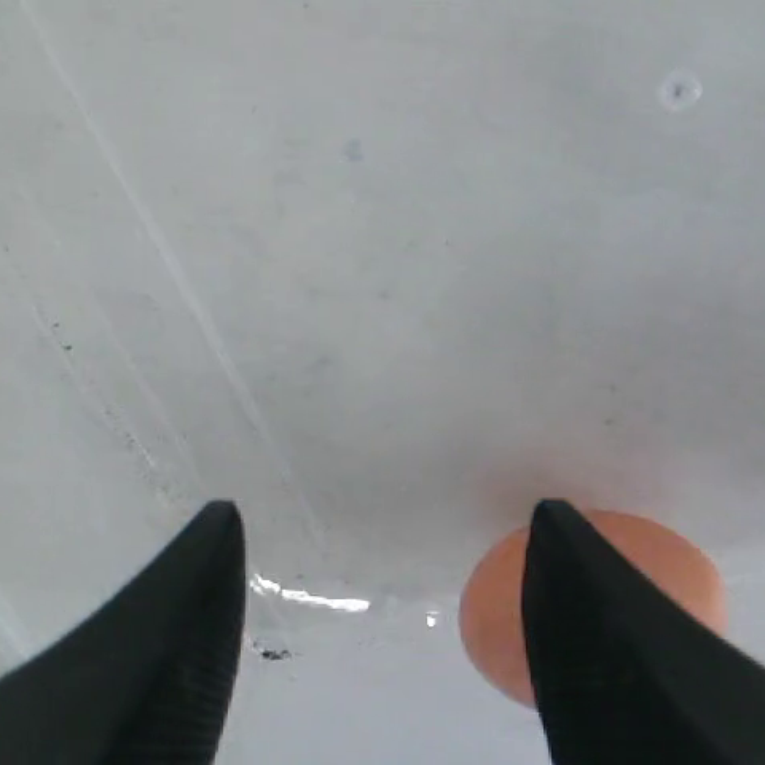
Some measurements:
- what sideways move puts the gripper in line with the brown egg at (483,606)?
- 21 mm to the right, more or less.
- Forward gap along the approach axis between gripper tips and the brown egg at (483,606)?
- About 45 mm, forward only.
